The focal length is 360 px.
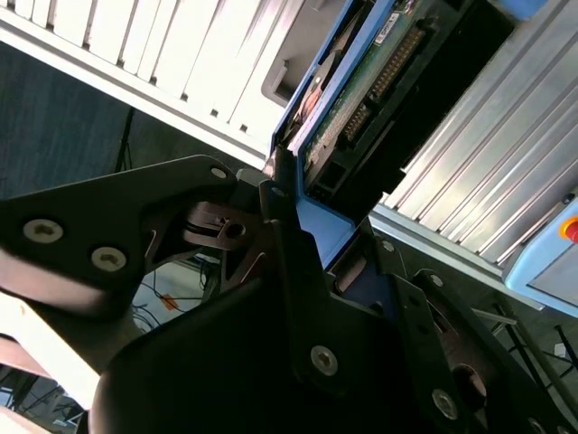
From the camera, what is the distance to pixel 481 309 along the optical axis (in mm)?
1610

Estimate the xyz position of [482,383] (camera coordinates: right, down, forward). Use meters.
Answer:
(0.053, 0.046, 0.096)

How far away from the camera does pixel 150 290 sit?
1.481 meters

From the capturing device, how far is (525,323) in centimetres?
173.2

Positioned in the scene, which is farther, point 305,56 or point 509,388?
point 305,56

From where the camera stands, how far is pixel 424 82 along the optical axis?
109 millimetres

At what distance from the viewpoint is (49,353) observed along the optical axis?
68 mm

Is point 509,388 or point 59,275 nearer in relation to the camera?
point 59,275

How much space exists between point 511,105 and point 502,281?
0.287 meters

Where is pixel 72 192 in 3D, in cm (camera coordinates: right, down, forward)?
(-4.9, -0.5, 8.0)

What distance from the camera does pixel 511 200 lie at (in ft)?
1.630

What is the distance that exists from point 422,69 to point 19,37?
471mm

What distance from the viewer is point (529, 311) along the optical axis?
1689 millimetres

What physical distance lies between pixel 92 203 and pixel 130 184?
12 millimetres

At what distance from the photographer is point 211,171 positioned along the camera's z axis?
110 mm

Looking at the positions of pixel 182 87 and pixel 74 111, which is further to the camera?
pixel 74 111

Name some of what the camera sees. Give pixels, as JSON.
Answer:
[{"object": "disk", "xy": [361, 90]}]

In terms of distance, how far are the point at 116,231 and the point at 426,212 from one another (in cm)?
49.3
